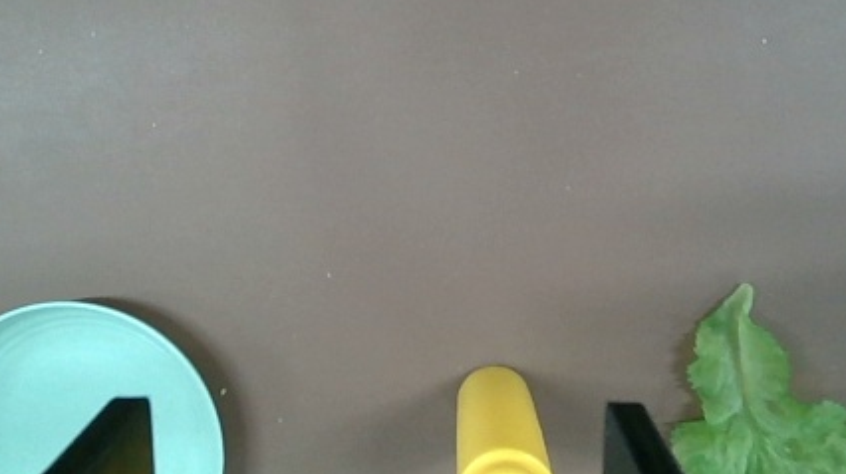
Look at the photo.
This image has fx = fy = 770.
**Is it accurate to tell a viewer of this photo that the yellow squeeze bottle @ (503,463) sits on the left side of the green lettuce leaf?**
Yes.

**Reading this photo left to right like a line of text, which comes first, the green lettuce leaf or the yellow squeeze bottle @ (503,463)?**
The yellow squeeze bottle.

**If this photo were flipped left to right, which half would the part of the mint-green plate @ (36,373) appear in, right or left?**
Right.

